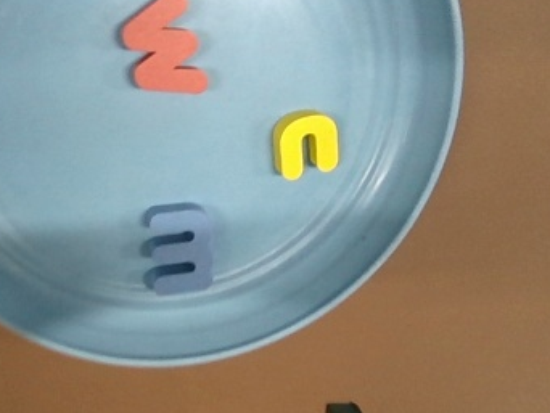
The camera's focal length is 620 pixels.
* **the surface at column 468, row 323 z-depth:** 12.3 inches
* **depth to the surface at column 118, row 172:** 8.8 inches
* **measured depth of the surface at column 261, row 388:** 11.4 inches
* **dist the surface at column 468, row 323 to the surface at column 84, row 217:** 7.5 inches
* **the surface at column 259, row 270 camera range:** 10.0 inches
* **the surface at column 129, row 272 depth value:** 9.4 inches
